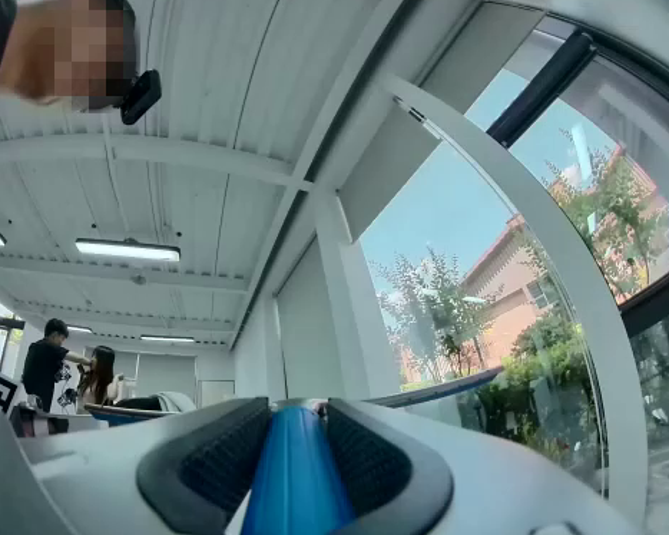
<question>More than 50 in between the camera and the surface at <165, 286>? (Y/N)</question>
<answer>Y</answer>
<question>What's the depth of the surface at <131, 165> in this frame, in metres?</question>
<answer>1.293 m</answer>
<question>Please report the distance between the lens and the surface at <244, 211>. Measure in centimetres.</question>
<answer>205.7 cm</answer>
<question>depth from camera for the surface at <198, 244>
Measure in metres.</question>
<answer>2.269 m</answer>
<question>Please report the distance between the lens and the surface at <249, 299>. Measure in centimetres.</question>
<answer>304.8 cm</answer>
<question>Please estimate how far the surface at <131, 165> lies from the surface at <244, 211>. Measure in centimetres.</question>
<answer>114.0 cm</answer>
